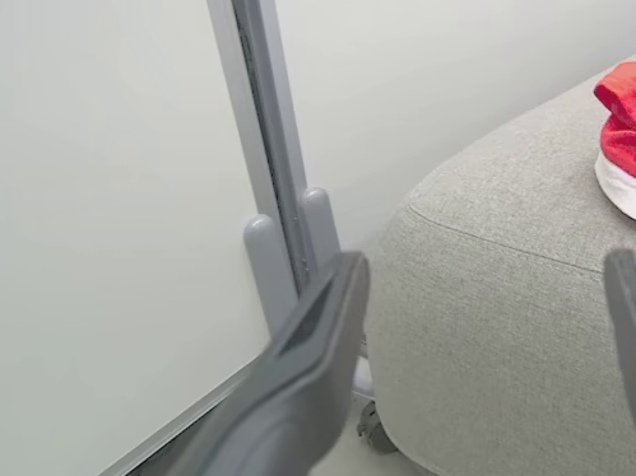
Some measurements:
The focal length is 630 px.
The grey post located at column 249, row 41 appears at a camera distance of 66 cm.
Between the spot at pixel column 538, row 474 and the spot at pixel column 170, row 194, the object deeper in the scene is the spot at pixel column 170, row 194.
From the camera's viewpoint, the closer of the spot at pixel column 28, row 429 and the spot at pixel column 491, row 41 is the spot at pixel column 28, row 429.
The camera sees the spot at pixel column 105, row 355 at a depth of 64 cm.
